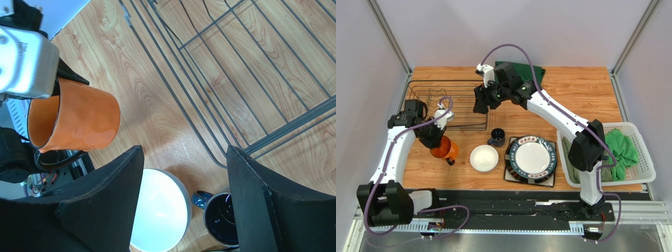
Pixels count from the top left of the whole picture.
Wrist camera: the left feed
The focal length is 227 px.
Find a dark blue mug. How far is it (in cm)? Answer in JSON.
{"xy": [224, 218], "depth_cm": 29.4}
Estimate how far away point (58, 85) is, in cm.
24.8
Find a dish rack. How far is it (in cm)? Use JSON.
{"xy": [279, 68], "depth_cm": 33.2}
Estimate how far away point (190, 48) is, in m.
0.388
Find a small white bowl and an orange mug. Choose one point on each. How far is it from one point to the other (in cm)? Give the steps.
Small white bowl: pixel (161, 210), depth ~ 38.3 cm
Orange mug: pixel (79, 120), depth ~ 25.6 cm
Difference across the image ~ 16.9 cm
Depth difference = 38.3 - 25.6 = 12.7 cm
Distance = sqrt(difference across the image**2 + depth difference**2) = sqrt(16.9**2 + 12.7**2) = 21.1 cm
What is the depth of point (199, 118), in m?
0.373
